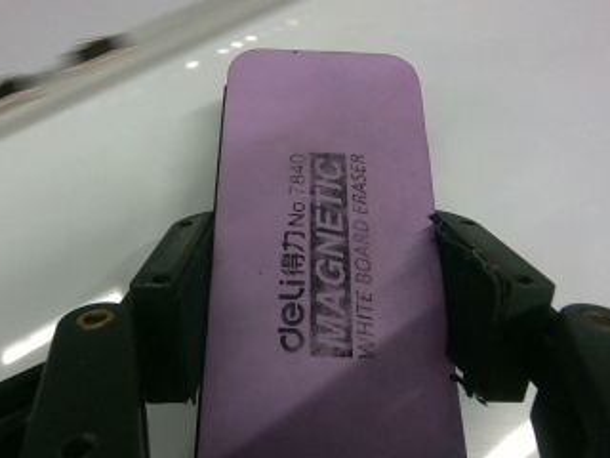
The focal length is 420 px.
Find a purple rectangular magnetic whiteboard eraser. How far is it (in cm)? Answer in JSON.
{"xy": [328, 386], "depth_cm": 7.5}
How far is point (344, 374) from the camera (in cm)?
7.6
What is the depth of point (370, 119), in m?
0.096
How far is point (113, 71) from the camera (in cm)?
14.0
